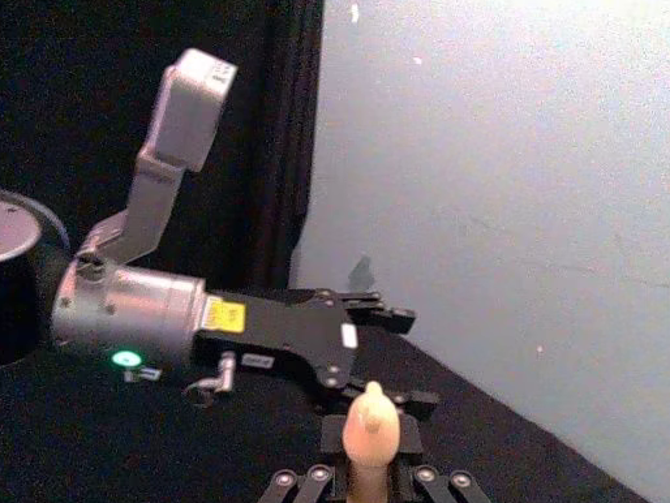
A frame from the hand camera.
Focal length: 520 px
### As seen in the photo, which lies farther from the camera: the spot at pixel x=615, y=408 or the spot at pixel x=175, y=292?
the spot at pixel x=615, y=408

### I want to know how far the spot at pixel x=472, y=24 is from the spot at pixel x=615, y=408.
17.6 inches

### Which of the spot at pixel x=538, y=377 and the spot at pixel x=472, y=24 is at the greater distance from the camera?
the spot at pixel x=472, y=24

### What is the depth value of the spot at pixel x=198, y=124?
8.6 inches

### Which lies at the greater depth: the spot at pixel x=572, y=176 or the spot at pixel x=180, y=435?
the spot at pixel x=572, y=176

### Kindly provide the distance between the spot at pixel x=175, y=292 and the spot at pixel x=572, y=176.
15.4 inches

